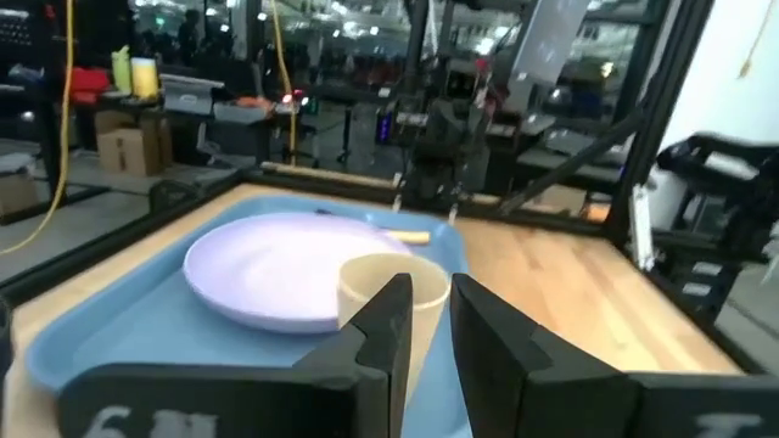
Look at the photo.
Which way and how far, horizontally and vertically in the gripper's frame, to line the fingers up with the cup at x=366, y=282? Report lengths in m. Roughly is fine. 0.03 metres left, 0.10 metres down
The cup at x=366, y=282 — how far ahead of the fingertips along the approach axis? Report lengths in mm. 186 millimetres
